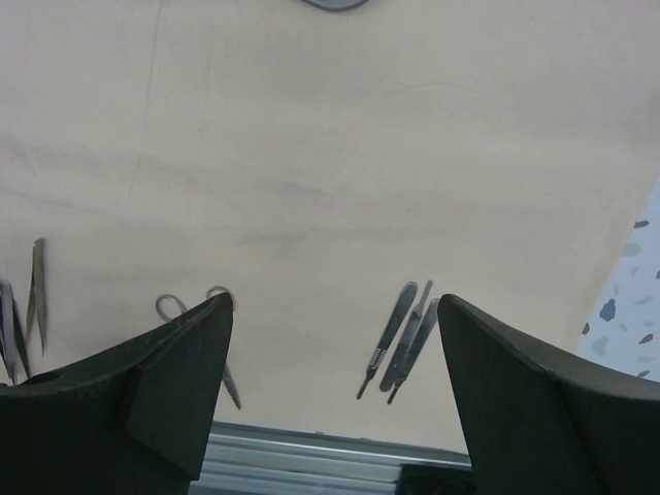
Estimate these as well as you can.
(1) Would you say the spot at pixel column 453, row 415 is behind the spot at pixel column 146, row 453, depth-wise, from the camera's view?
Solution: yes
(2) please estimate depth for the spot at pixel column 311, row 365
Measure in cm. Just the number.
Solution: 37.2
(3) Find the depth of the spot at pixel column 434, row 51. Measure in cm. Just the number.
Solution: 24.9
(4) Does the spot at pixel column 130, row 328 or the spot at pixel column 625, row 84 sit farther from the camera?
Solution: spot at pixel column 130, row 328
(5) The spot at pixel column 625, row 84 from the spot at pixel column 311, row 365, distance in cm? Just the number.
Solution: 31.7
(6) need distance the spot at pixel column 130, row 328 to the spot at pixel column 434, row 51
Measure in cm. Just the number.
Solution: 33.2
